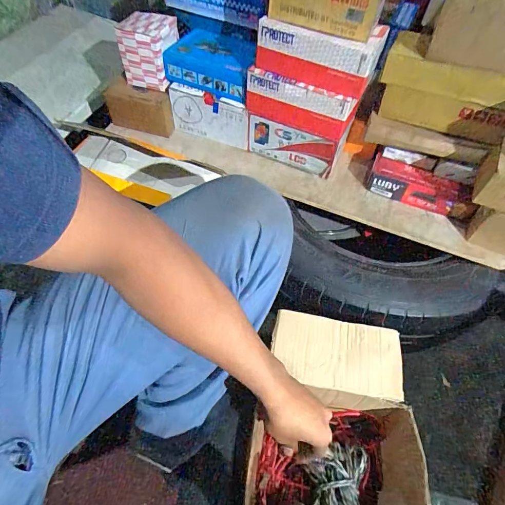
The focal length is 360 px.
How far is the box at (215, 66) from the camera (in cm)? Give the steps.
Opposite edges: (163, 53), (247, 72)
Real size ≈ 16.5 cm
Apparent size = √((247 - 163)² + (72 - 53)²) = 86 px
Distance = focal length · real size / apparent size = 360 · 16.5 / 86 = 69.1 cm
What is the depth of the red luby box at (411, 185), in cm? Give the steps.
Opposite edges: (369, 170), (467, 208)
Real size ≈ 19.7 cm
Apparent size = √((467 - 369)² + (208 - 170)²) = 105 px
Distance = focal length · real size / apparent size = 360 · 19.7 / 105 = 67.5 cm
